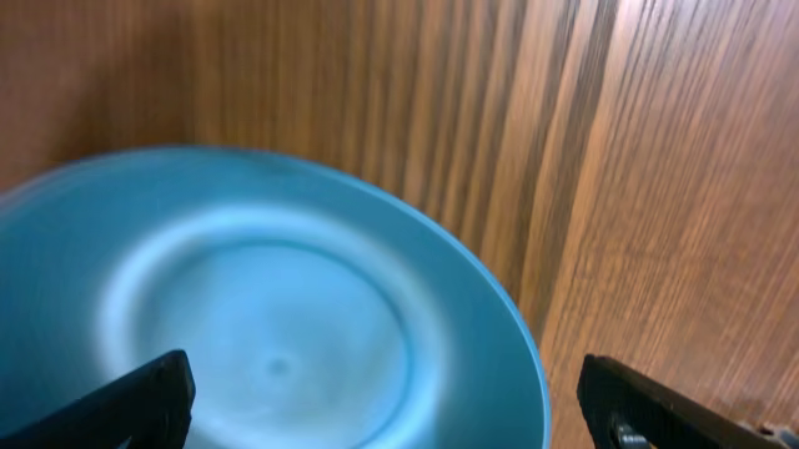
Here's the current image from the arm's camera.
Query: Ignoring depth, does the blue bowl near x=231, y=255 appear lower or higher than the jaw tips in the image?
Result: Higher
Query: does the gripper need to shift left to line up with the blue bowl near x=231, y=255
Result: Yes
